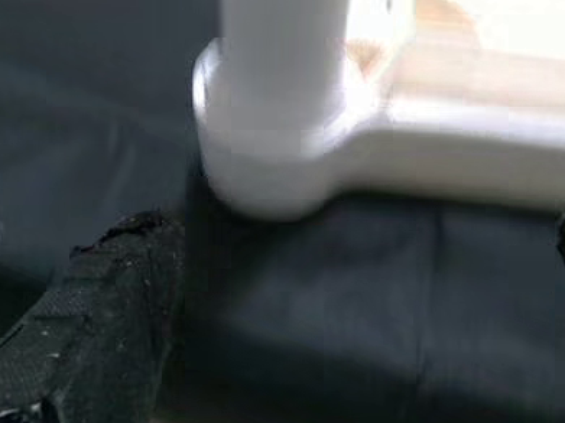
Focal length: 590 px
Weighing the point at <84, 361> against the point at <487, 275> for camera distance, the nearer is the point at <84, 361>.
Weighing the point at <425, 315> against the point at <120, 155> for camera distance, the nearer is the point at <425, 315>.
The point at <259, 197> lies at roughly 20 centimeters from the camera.
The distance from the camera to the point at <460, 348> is 18 centimeters.
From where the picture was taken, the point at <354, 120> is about 20 centimeters away.
